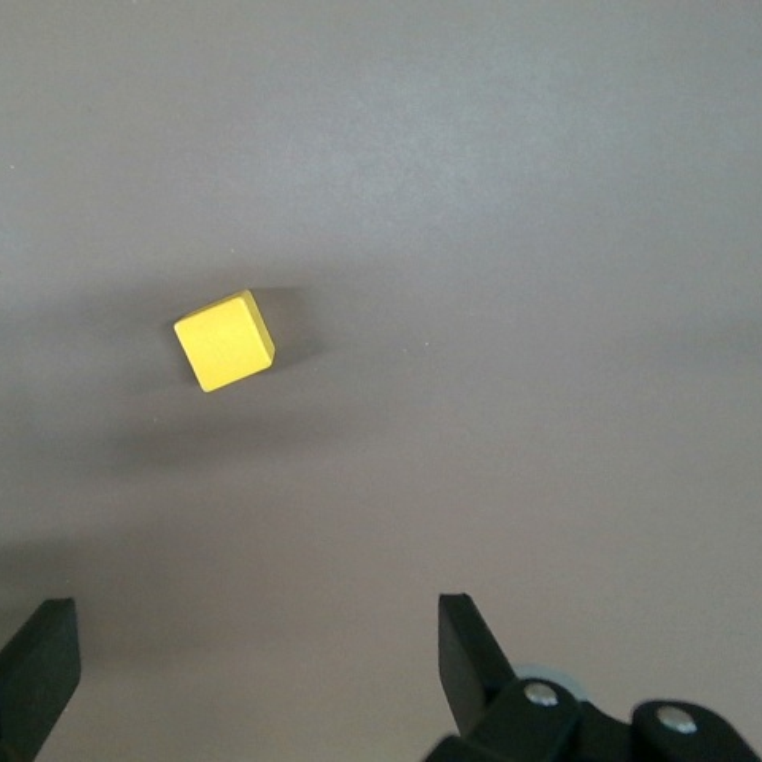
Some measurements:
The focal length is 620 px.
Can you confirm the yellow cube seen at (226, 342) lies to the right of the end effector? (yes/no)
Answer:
no
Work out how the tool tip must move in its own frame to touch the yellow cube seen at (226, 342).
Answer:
left by 1.4 inches; up by 2.3 inches; forward by 9.8 inches
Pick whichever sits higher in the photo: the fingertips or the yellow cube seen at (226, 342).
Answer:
the yellow cube seen at (226, 342)
